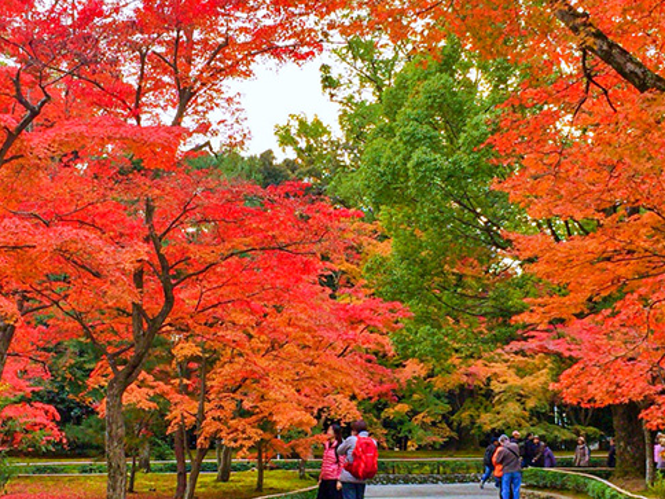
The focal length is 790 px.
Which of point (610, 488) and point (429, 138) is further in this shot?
point (429, 138)

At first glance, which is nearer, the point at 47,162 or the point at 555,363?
the point at 47,162

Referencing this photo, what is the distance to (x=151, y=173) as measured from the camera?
11.9 m

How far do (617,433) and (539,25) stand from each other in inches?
724

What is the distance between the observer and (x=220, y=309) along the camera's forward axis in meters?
13.8

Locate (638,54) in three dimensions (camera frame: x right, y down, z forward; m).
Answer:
(3.08, -1.96, 8.11)

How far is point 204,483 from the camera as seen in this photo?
929 inches

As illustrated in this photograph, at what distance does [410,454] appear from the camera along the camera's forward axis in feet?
118

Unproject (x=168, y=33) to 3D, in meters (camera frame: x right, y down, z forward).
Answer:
(-2.37, -3.10, 11.36)

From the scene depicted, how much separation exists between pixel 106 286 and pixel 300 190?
10.4 feet

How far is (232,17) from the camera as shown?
37.4 ft

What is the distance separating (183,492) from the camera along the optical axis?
1806cm

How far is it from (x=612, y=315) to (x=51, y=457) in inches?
1083

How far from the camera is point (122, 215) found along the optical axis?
11972mm

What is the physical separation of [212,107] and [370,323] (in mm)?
9393

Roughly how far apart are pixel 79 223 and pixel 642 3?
8.01 m

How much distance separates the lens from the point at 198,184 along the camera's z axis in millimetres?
11396

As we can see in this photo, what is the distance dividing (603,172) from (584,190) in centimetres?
109

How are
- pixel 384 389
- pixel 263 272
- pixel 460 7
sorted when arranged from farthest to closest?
pixel 384 389 > pixel 263 272 > pixel 460 7

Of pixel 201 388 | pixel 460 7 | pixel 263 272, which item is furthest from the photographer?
pixel 201 388

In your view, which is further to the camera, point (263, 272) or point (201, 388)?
point (201, 388)

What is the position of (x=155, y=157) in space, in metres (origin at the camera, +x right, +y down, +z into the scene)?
(-2.44, -1.26, 10.81)

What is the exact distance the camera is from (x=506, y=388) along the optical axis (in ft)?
87.1
